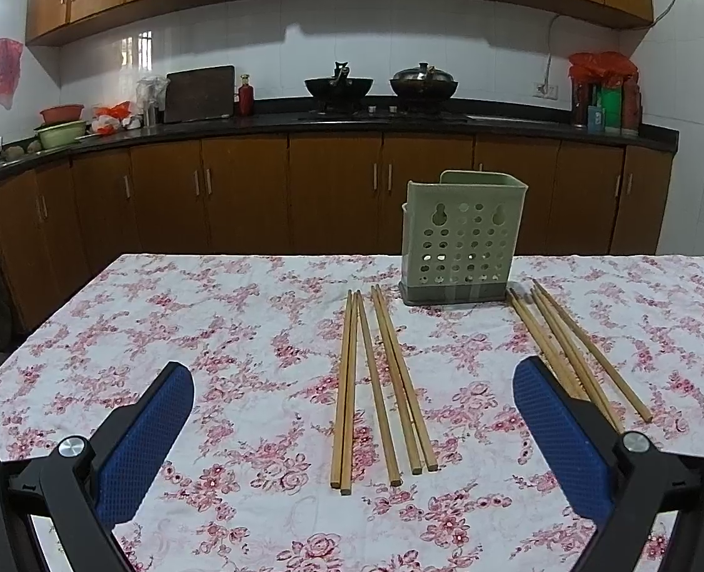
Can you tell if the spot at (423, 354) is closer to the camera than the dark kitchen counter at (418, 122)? yes
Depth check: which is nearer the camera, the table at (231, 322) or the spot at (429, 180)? the table at (231, 322)
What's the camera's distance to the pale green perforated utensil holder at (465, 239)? 41 centimetres
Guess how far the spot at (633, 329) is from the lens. 37 centimetres
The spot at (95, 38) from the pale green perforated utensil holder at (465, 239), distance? 263 centimetres
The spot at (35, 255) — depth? 130 centimetres
